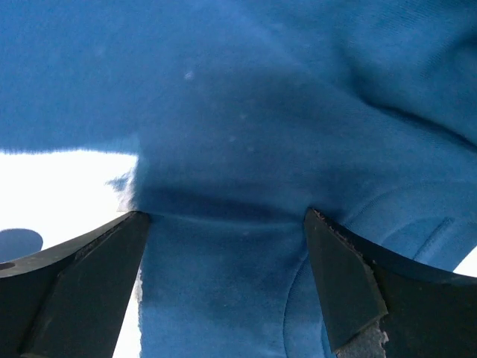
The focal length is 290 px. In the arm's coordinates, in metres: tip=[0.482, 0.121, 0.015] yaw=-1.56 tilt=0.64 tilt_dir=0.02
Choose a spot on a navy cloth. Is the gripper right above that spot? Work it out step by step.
Navy cloth: at (269, 110)
Going straight down, the gripper lands at: (226, 215)
Gap right in the picture ≈ 0.020 m
Gap up in the picture ≈ 0.052 m
Picture right, in the arm's axes = (cos(yaw), sin(yaw)) = (cos(-1.56), sin(-1.56)) = (0.011, -1.000)
Picture up, in the arm's axes = (-sin(yaw), cos(yaw)) = (1.000, 0.011)
Move = gap right × picture right + gap up × picture up = 0.020 × (0.011, -1.000) + 0.052 × (1.000, 0.011) = (0.052, -0.019) m
Goal = tip + move = (0.482, 0.121) + (0.052, -0.019) = (0.534, 0.102) m
Distance to move = √(0.052² + (-0.019)²) = 0.055 m
Lined up (within 0.02 m)? 0.055 ≥ 0.02, so no
